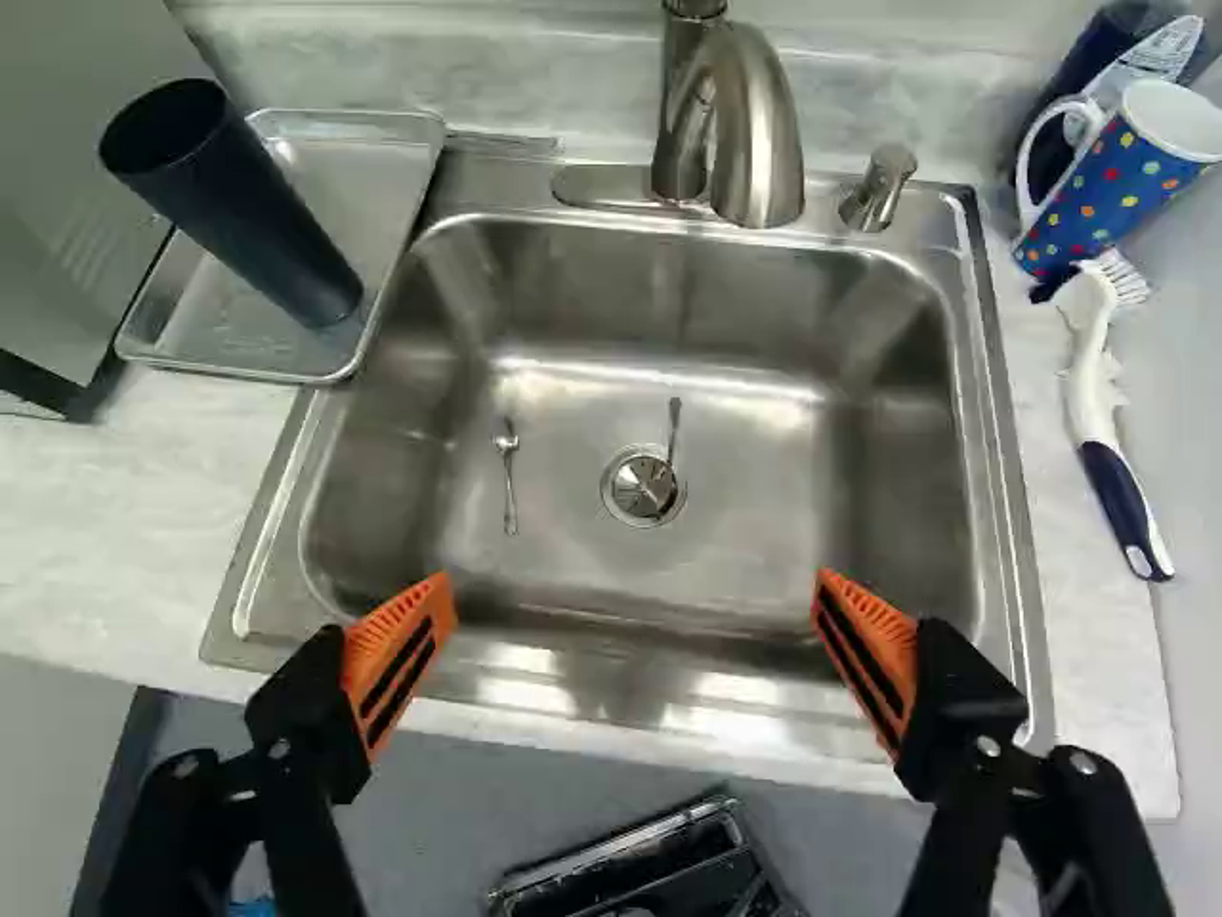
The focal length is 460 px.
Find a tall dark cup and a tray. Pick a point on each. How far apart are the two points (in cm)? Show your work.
Tall dark cup: at (188, 113), depth ≈ 30.1 cm
Tray: at (358, 167), depth ≈ 49.3 cm
Offset across the image ≈ 8.8 cm
Depth offset = 49.3 - 30.1 = 19.2 cm
Straight-line distance = √(offset across the image² + depth offset²) = √(8.8² + 19.2²) = 21.1 cm
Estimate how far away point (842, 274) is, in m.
0.475
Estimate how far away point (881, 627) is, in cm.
13.8
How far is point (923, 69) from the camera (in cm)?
40.7
